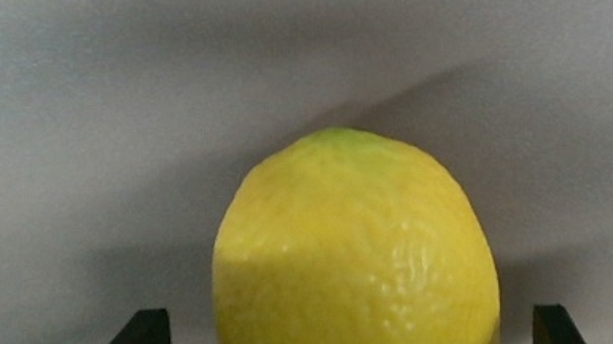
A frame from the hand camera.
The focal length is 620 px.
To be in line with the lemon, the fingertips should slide 0.3cm right.
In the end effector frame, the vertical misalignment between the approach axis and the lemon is 2.4cm up.
